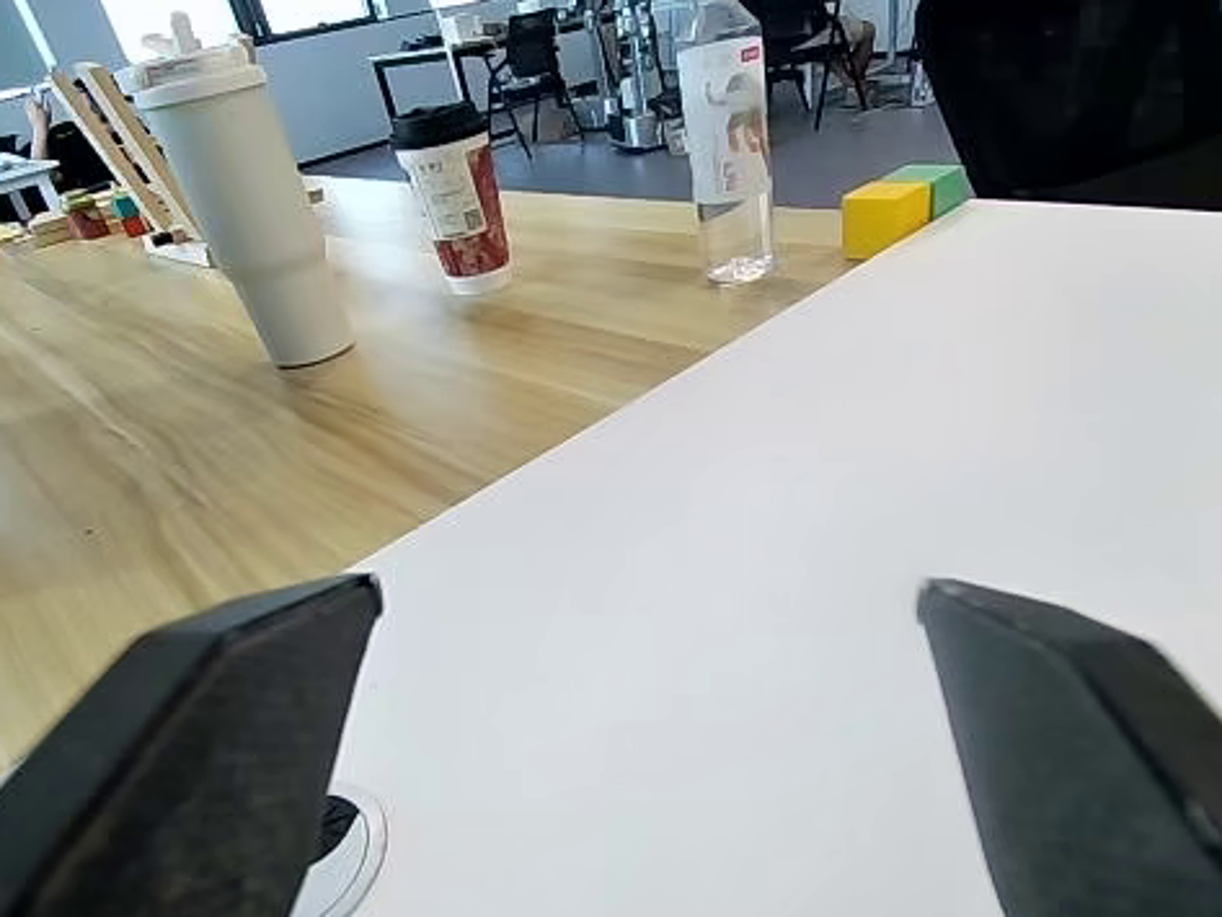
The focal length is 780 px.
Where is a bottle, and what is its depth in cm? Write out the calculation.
Pixel: (727, 133)
Endpoints: (682, 124), (765, 117)
Apparent size = √((765 - 682)² + (124 - 117)²) = 83 px
True size ≈ 5.7 cm
Distance = focal length · true size / apparent size = 780 · 5.7 / 83 = 53.6 cm
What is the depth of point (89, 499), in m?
0.447
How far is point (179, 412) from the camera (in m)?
0.537
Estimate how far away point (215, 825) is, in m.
0.066
